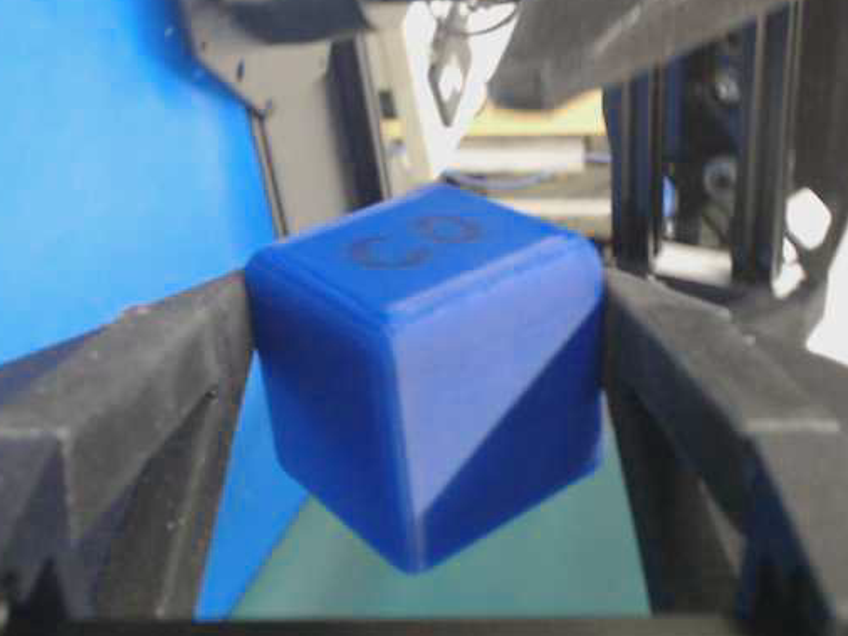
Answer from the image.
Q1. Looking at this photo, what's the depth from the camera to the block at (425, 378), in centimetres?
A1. Approximately 13.0 cm

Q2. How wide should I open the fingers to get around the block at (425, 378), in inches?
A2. Approximately 2.0 in

